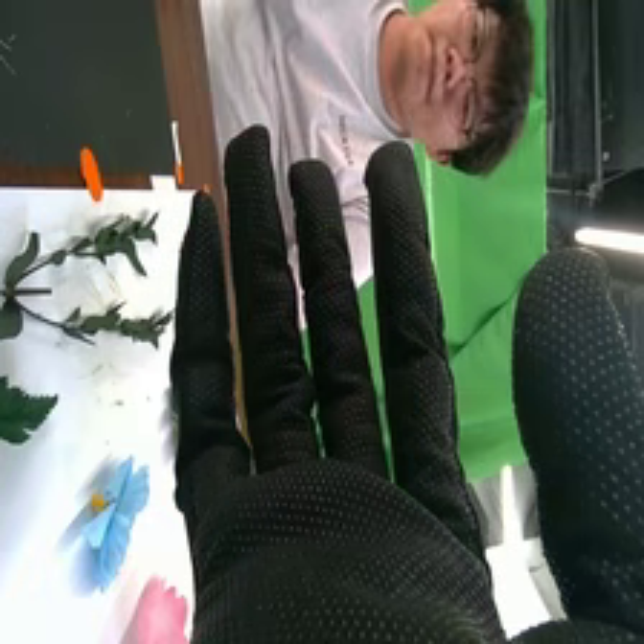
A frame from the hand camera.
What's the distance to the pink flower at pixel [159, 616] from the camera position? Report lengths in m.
approx. 0.23 m
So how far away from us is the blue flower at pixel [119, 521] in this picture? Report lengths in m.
approx. 0.20 m
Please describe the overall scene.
A hand in a black dotted glove is held open before the camera, and the view is turned on its side. On the left, a blue flower, part of a pink one and green leafy sprigs lie on a white surface. Behind the hand are a person with glasses and a white shirt, and a bright green backdrop.
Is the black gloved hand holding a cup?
No, it is not.
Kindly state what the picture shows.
The picture shows a black gloved hand in front of a white surface with flowers and leafy sprigs, with a person in a white shirt and a green backdrop beyond.
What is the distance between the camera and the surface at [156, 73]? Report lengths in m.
approx. 0.31 m
